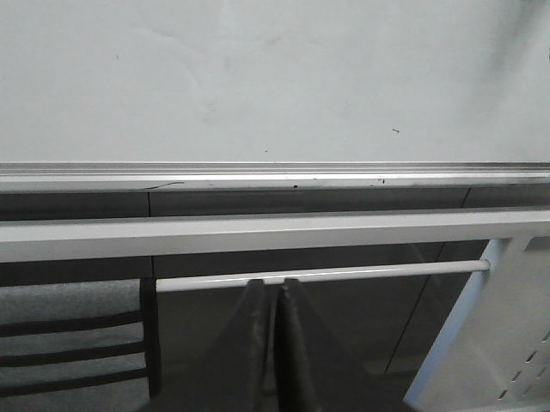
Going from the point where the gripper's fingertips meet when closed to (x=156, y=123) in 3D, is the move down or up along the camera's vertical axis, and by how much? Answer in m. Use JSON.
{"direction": "up", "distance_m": 0.071}

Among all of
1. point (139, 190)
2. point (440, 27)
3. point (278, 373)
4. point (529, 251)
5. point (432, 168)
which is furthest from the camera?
point (529, 251)

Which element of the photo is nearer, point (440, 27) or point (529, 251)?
point (440, 27)

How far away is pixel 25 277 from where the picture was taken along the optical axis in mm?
295

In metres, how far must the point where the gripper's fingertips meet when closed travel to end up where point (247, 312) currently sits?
0.026

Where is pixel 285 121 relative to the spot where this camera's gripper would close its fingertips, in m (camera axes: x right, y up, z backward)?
(0.007, 0.074, -0.141)

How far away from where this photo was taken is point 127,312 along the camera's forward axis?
32.5 centimetres

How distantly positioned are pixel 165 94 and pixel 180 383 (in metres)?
0.190

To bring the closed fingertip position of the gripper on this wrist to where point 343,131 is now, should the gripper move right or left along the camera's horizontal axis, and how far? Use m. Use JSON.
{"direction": "right", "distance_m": 0.044}

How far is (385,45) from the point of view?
0.789ft

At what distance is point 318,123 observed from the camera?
0.862 ft

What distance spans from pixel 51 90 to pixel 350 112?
16.7 centimetres

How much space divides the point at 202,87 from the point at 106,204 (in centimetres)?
10.2

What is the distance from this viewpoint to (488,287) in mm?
403

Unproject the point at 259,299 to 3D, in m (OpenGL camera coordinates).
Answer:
(-0.004, -0.026, -0.097)

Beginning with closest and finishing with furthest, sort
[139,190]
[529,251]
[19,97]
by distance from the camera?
[19,97] < [139,190] < [529,251]

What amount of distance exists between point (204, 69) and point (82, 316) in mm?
211

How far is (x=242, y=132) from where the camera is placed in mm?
256

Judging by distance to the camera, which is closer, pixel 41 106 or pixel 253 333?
pixel 253 333

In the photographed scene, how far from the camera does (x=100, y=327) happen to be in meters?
0.328

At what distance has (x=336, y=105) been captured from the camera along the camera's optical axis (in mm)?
257

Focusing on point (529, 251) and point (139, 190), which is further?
point (529, 251)

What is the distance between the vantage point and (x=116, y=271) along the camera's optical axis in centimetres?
31.0

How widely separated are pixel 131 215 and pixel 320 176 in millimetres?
130

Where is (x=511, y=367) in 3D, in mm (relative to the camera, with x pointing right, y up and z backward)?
(299, -227, -542)

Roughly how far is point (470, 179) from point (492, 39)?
4.01 inches

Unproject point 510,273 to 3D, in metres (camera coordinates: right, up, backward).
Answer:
(0.221, -0.080, -0.404)
